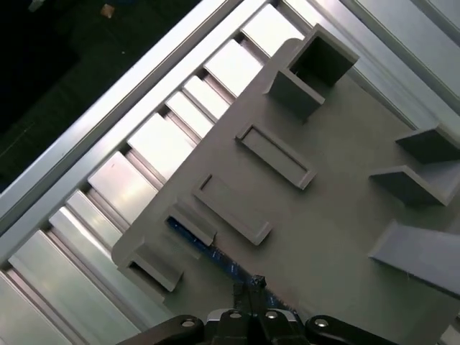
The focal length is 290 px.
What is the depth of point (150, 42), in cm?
101.8
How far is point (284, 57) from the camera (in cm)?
20.6
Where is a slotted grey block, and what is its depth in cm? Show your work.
Location: (275, 152)
Edge pixels: (244, 128), (310, 180)
Size in the image = √((310 − 244)² + (180 − 128)²) = 84 px
True size ≈ 5.6 cm
Distance from the camera = focal length × true size ÷ size in the image = 290 × 5.6 ÷ 84 = 19.3 cm
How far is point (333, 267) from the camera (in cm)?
19.9
